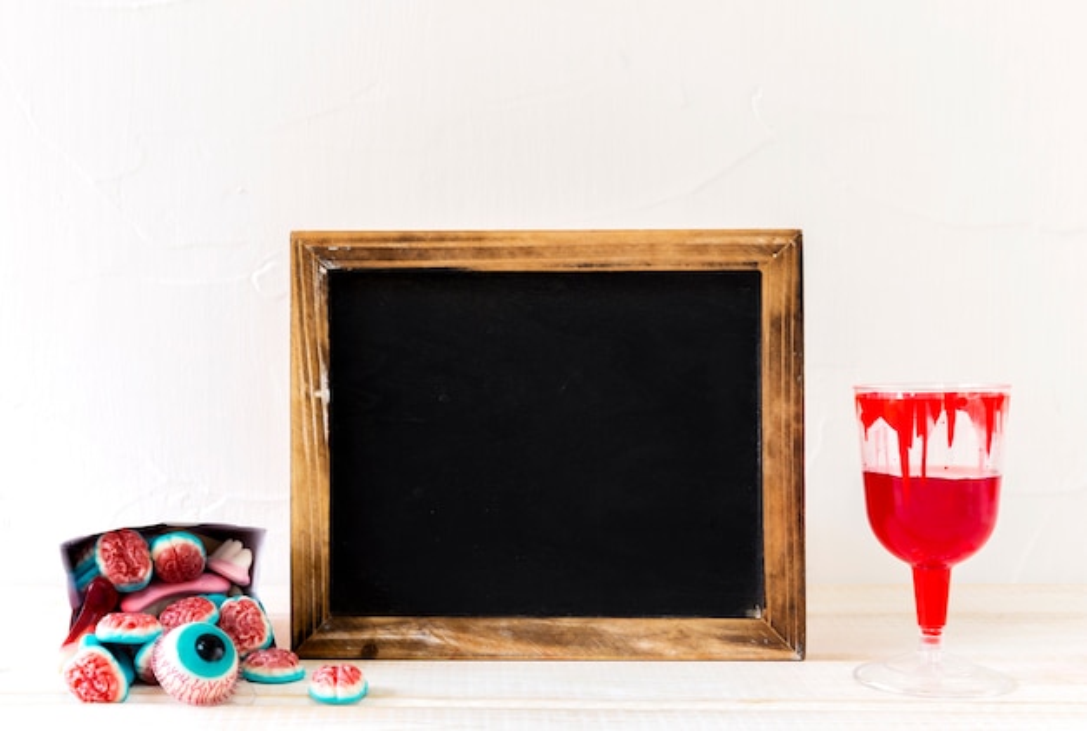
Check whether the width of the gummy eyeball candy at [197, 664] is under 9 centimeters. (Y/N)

Y

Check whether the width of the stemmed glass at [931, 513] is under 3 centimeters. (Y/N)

N

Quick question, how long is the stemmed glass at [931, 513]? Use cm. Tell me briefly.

Around 13.7 centimeters, longest side.

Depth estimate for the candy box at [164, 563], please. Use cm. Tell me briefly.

Depth: 87.1 centimeters.

